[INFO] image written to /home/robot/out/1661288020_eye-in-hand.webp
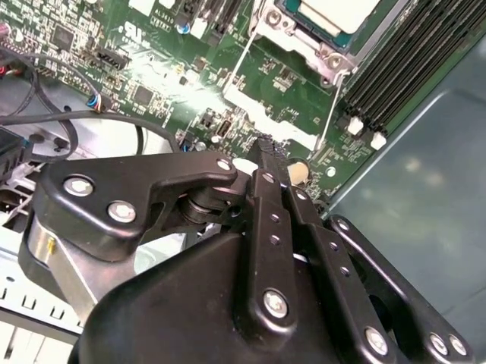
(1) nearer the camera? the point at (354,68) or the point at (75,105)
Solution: the point at (354,68)
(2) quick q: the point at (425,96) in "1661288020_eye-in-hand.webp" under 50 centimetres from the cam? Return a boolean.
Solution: true
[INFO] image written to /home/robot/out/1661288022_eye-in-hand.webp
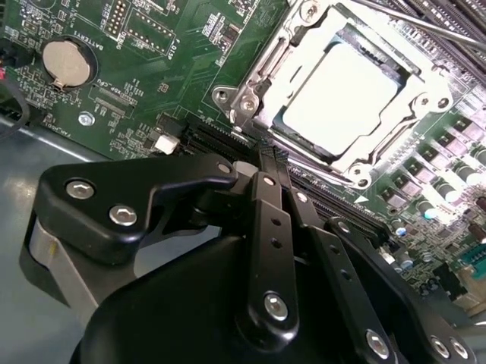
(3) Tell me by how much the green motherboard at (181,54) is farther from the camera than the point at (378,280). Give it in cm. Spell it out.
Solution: four centimetres
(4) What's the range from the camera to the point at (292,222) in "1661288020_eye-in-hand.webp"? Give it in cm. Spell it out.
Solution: eleven centimetres
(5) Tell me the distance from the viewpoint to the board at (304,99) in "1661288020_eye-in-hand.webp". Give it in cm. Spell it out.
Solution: twenty centimetres
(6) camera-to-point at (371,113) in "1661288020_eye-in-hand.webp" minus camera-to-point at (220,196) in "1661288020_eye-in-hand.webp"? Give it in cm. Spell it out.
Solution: nine centimetres
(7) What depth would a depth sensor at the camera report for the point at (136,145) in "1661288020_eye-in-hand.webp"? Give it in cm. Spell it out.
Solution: twenty-four centimetres
